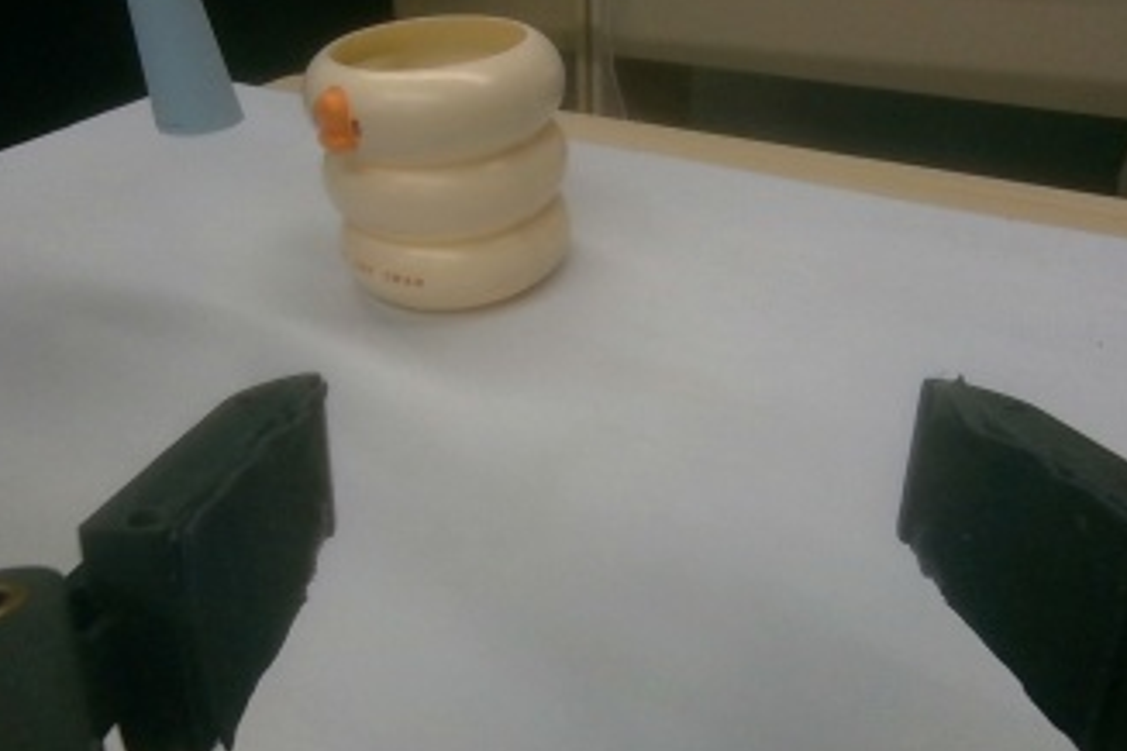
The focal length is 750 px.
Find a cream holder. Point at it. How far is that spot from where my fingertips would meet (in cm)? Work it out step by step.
Where the fingertips would meet: pixel (605, 409), depth ≈ 11.2 cm
Cream holder: pixel (432, 91), depth ≈ 26.3 cm
Forward = object depth - fingertip depth = 26.3 - 11.2 = 15.1 cm
Right of the fingertips ≈ -4.9 cm
Down from the fingertips ≈ -10.3 cm
Total distance = √(forward² + right² + down²) = √(15.1² + (-4.9)² + (-10.3)²) = 18.9 cm
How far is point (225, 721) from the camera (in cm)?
6.8
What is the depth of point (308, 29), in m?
1.220
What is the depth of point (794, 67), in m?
1.549
